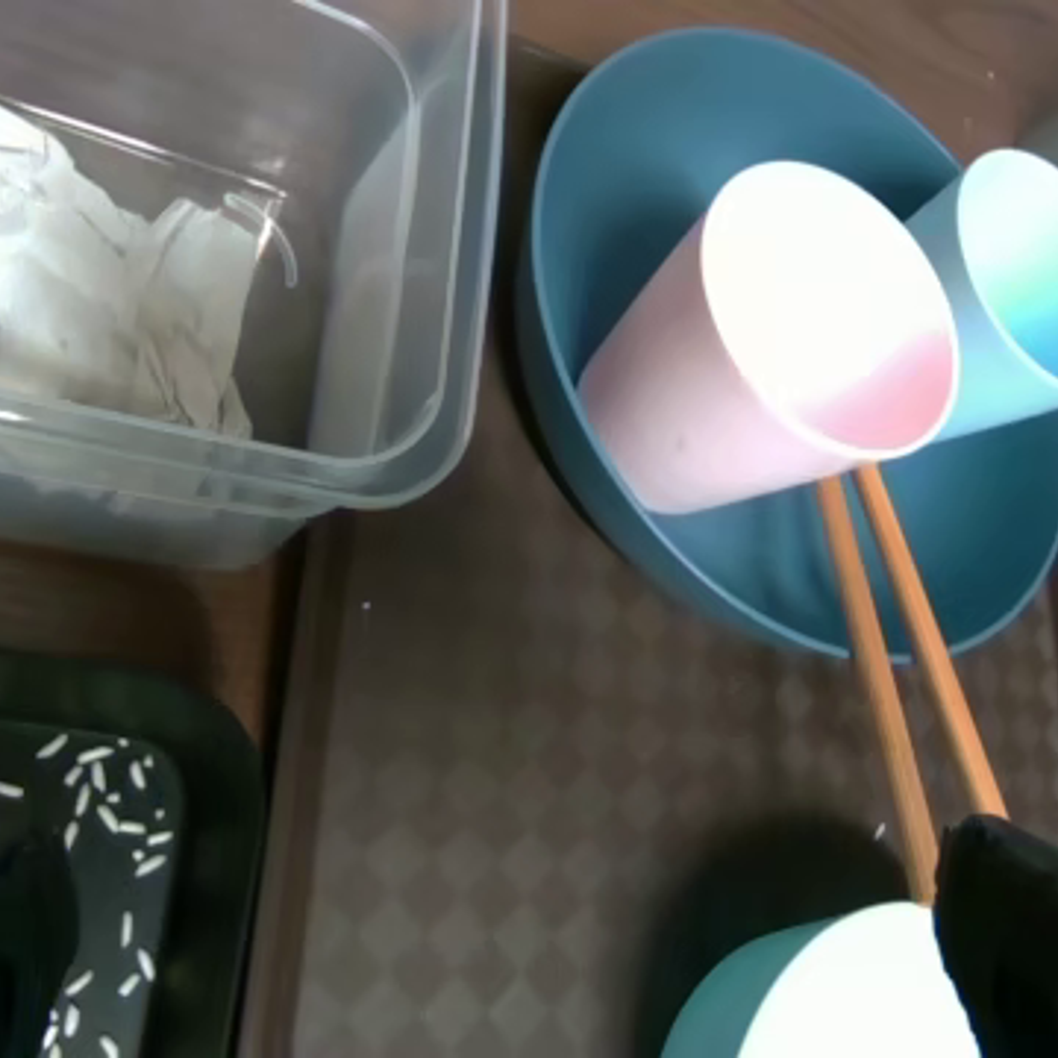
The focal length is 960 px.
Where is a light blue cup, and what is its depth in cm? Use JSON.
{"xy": [1018, 239], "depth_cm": 29.2}
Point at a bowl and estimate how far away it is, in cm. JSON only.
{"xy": [712, 101], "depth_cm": 31.2}
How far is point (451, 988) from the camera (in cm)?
22.9
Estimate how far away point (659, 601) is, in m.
0.286
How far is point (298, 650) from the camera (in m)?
0.233
